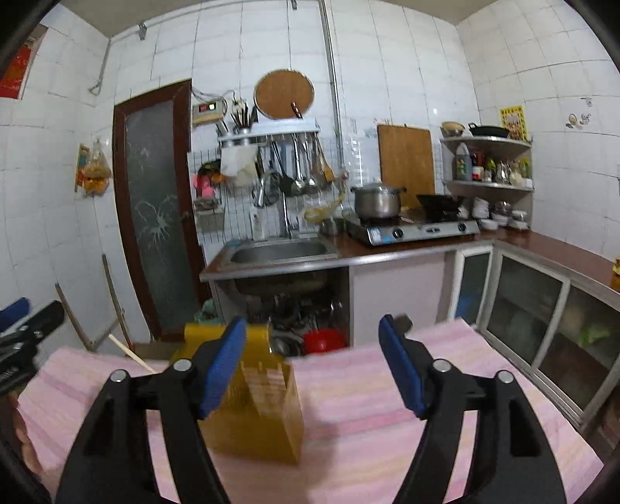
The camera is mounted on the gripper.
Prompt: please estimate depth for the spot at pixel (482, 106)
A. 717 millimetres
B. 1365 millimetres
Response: B

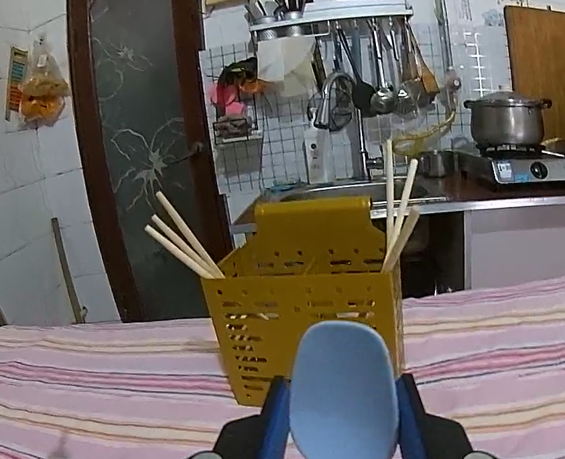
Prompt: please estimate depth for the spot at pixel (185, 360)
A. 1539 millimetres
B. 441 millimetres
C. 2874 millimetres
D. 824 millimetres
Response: B

